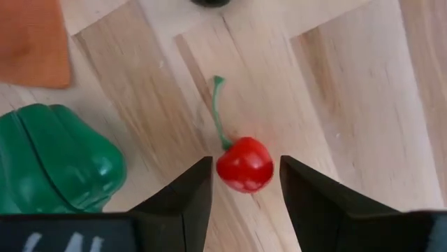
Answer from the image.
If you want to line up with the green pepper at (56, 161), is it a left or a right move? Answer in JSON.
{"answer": "left"}
